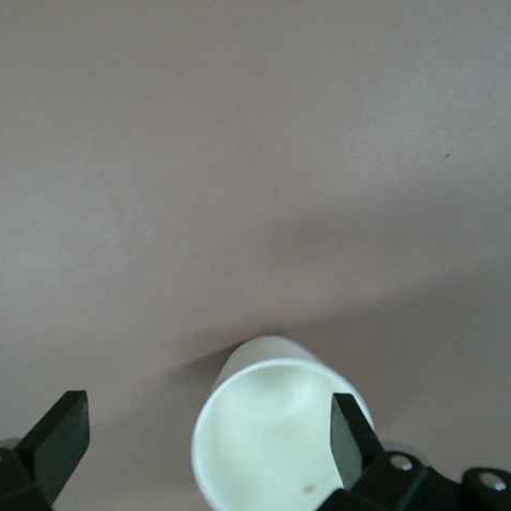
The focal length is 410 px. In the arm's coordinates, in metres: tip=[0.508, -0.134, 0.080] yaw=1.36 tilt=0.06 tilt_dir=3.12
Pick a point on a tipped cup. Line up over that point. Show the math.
Tipped cup: at (265, 437)
Spot straight below the gripper: (211, 405)
Gap right in the picture ≈ 0.027 m
Gap up in the picture ≈ -0.043 m
Picture right, in the arm's axes = (cos(yaw), sin(yaw)) = (cos(1.36), sin(1.36)) = (0.209, 0.978)
Picture up, in the arm's axes = (-sin(yaw), cos(yaw)) = (-0.978, 0.209)
Move = gap right · picture right + gap up · picture up = 0.027 · (0.209, 0.978) + (-0.043) · (-0.978, 0.209) = (0.048, 0.017) m
Target = tip + move = (0.508, -0.134) + (0.048, 0.017) = (0.556, -0.117) m
Distance to move = √(0.048² + 0.017²) = 0.051 m
Lined up before the move (within 0.02 m)? 0.051 ≥ 0.02, so no
